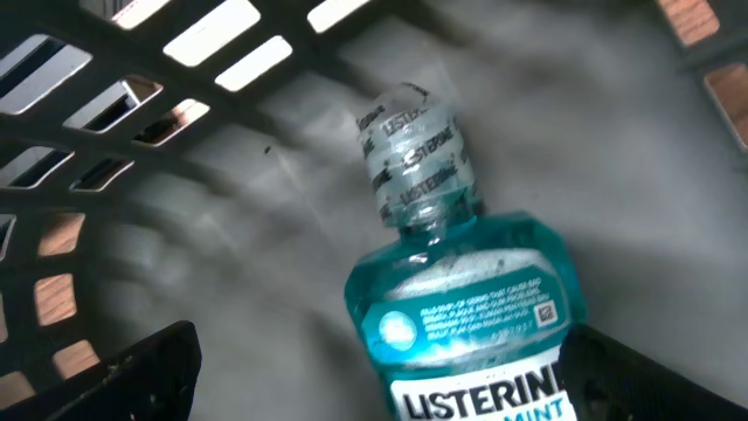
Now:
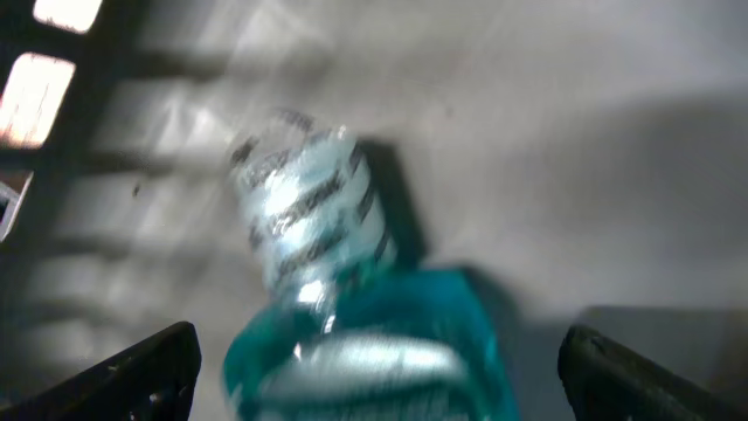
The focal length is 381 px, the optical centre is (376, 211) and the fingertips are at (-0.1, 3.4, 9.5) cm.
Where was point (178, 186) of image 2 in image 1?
[303, 162]
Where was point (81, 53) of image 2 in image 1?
[301, 44]
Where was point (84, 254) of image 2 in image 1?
[194, 181]
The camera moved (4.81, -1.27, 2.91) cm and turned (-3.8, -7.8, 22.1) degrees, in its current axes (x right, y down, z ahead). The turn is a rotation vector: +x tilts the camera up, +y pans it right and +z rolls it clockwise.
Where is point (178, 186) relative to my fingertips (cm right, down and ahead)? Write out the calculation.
In image 1: (303, 162)
Lens distortion: small
With the camera's turn undone = (303, 162) rotated by (3.8, 7.8, -22.1) degrees = (336, 159)
Shift in x = 336 - 178 = 158 px
Pixels from centre = 336 - 376 = -40 px
Depth = (focal length × move right - pixels from centre × move ahead) / shift = (381 × 4.81 - (-40) × 2.91) / 158 = (1832.61 - (-116.4)) / 158 = 1949.01 / 158 = 12.3 cm
Right of the camera = (x - centre x) × depth / focal length = (178 - 376) × 12.3 / 381 = -6.4 cm
Down from the camera = (y - centre y) × depth / focal length = (186 - 211) × 12.3 / 381 = -0.8 cm
Offset = (right, down, depth) - fingertips = (-6.4, -0.8, 12.3) - (-0.1, 3.4, 9.5) = (-6.3, -4.2, 2.8) cm
If I closed now, would that point be between the fingertips? no
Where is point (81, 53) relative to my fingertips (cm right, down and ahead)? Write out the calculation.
In image 1: (301, 44)
Lens distortion: small
With the camera's turn undone = (301, 44) rotated by (3.8, 7.8, -22.1) degrees = (289, 50)
Shift in x = 289 - 81 = 208 px
Pixels from centre = 289 - 376 = -87 px
Depth = (focal length × move right - pixels from centre × move ahead) / shift = (381 × 4.81 - (-87) × 2.91) / 208 = (1832.61 - (-253.17)) / 208 = 2085.78 / 208 = 10.0 cm
Right of the camera ≈ -7.9 cm
Down from the camera ≈ -4.2 cm
Offset = (right, down, depth) - fingertips = (-7.9, -4.2, 10.0) - (-0.1, 3.4, 9.5) = (-7.8, -7.6, 0.5) cm
If I closed now, would that point be between the fingertips? no
